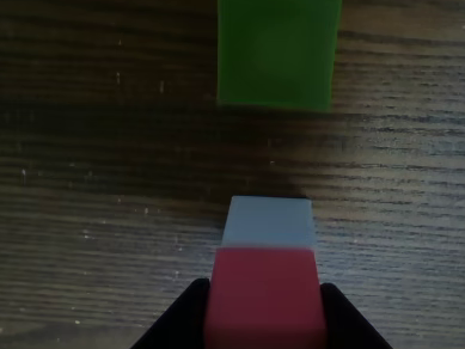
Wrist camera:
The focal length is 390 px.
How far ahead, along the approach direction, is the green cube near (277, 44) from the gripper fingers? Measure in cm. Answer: Looking down the gripper's axis, the fingertips are behind the green cube near (277, 44) by 1.5 centimeters.
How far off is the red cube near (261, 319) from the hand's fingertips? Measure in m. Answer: Measured at the fingertips, my distance to the red cube near (261, 319) is 0.021 meters.
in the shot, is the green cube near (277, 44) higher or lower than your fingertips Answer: The green cube near (277, 44) is higher in the shot.
